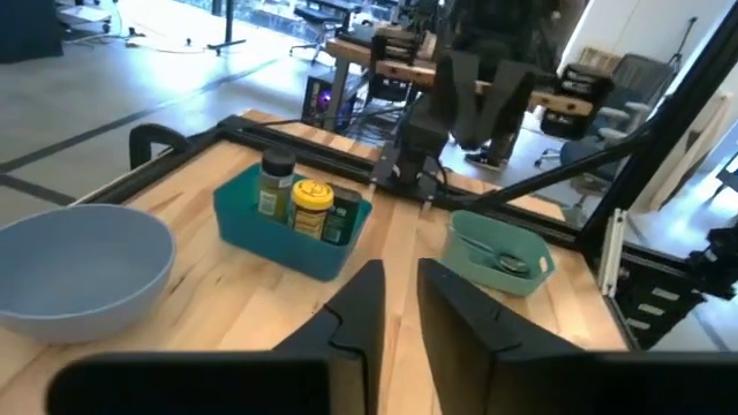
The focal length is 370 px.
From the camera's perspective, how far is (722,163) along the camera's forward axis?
3463 mm

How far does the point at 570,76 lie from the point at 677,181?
218.9 centimetres

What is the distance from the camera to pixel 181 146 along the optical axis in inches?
24.41

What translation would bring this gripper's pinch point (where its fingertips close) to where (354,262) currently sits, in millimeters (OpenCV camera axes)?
(-34, 52, 415)

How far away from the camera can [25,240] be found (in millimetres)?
342

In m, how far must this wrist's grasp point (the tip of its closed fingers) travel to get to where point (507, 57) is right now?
0.24

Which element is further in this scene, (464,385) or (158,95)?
(158,95)

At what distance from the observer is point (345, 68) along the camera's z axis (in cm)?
186.1

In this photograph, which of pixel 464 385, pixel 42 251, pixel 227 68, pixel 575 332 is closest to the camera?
pixel 464 385

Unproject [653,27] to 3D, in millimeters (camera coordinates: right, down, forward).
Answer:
(2531, -1654, 3318)

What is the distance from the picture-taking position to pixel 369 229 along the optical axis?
0.60 metres

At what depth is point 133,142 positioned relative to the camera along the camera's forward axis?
2.021ft

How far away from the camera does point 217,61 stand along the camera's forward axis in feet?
12.29

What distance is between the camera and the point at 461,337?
71mm

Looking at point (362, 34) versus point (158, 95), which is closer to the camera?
point (362, 34)

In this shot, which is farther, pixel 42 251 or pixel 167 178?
pixel 167 178

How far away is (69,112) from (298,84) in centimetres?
194.3

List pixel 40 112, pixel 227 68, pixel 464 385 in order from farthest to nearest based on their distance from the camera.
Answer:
pixel 227 68 > pixel 40 112 > pixel 464 385

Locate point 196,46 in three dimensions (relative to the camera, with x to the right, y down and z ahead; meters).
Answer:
(-1.838, -1.730, 3.896)

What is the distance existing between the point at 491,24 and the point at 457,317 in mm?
269

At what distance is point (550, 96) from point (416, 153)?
0.39 metres

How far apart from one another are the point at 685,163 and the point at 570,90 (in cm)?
213.5

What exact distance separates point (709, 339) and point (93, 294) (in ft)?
8.73

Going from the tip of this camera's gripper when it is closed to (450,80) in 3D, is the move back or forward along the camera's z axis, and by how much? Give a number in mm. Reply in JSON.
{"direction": "forward", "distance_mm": 165}

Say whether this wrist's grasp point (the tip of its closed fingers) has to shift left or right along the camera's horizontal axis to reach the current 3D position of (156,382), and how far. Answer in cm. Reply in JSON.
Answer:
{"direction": "left", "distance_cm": 3.1}

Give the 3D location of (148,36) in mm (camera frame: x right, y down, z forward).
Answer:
(-2280, -1787, 3775)

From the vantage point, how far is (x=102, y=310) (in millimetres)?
290
